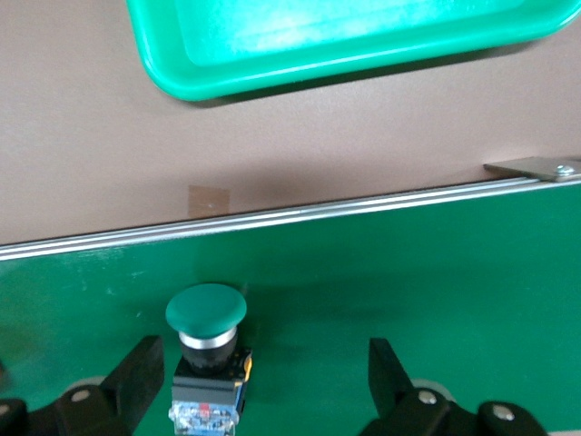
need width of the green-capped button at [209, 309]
38 mm.
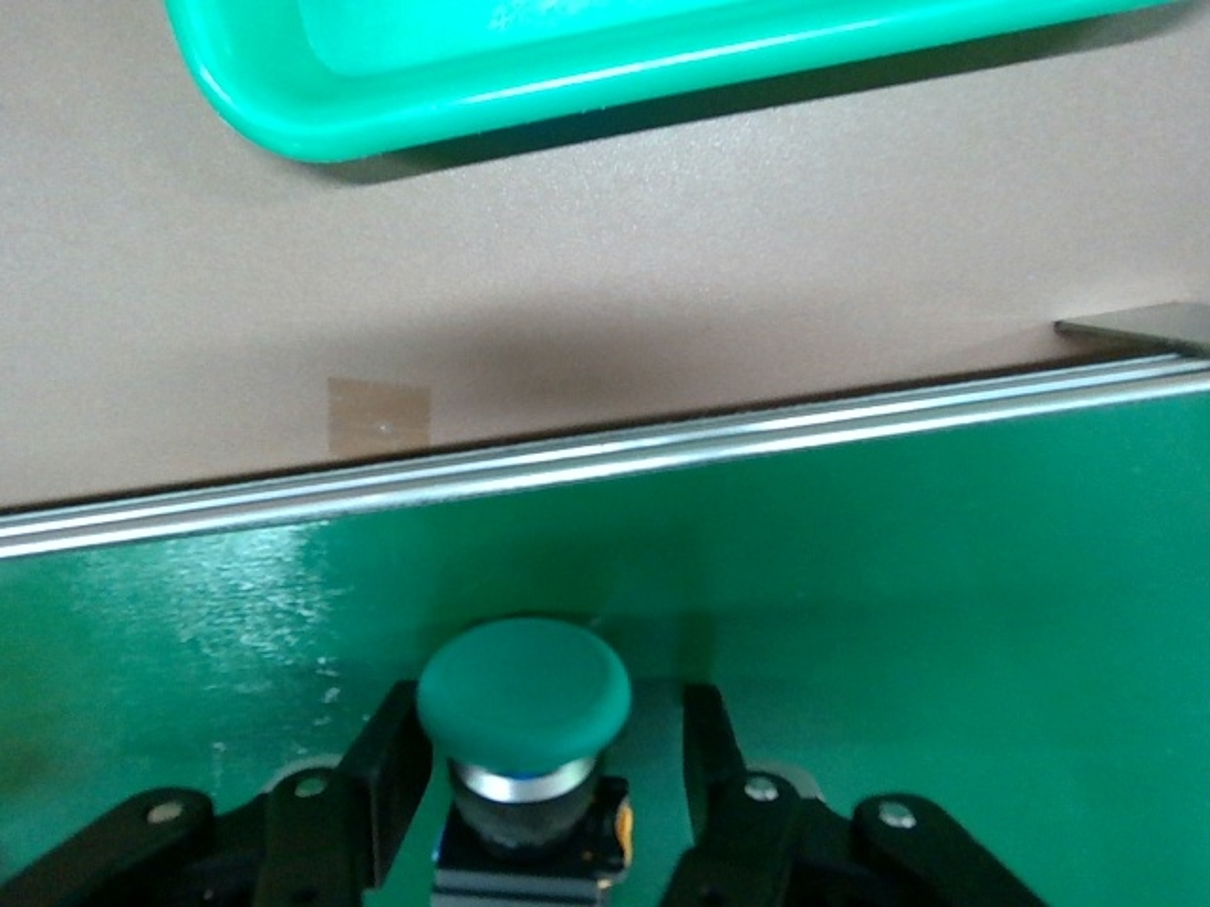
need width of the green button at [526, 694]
38 mm.
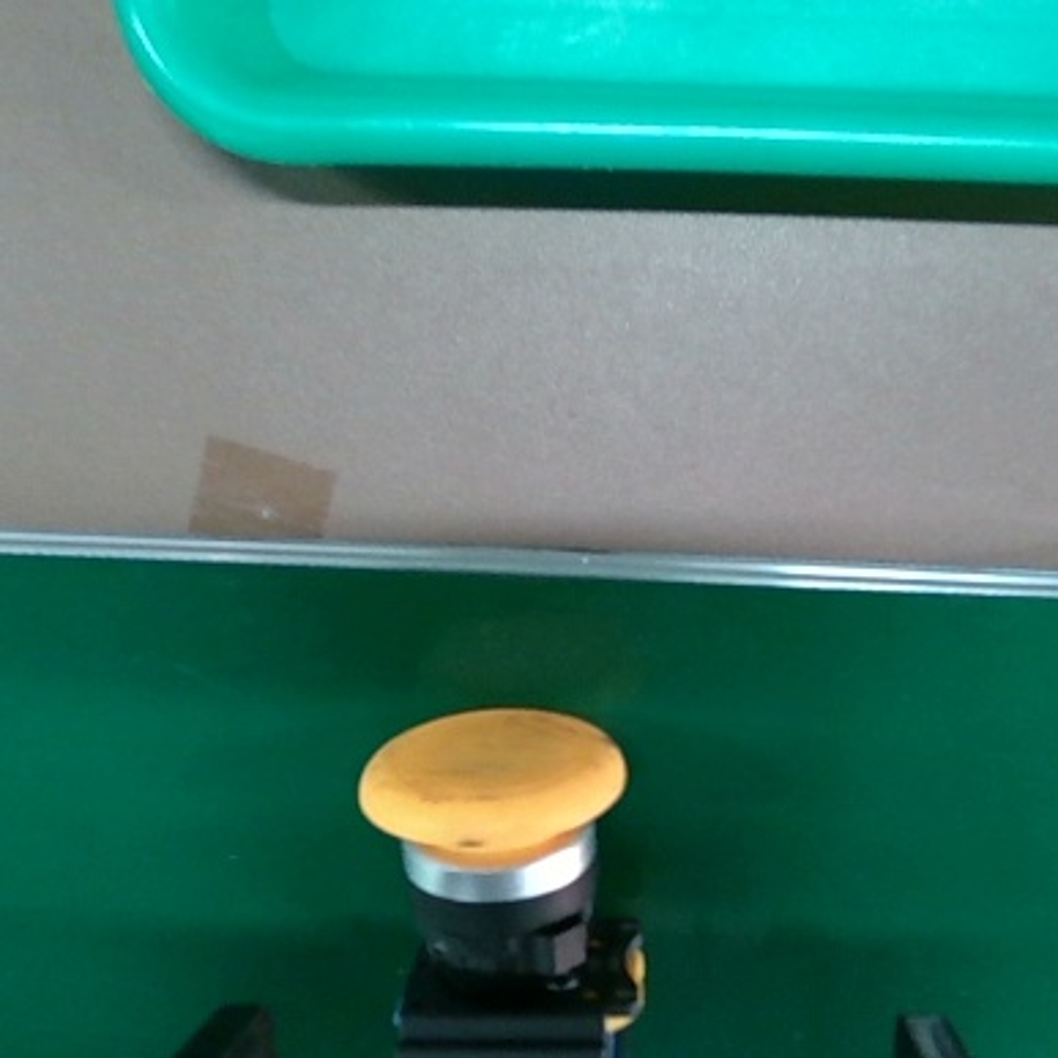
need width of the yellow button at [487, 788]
40 mm.
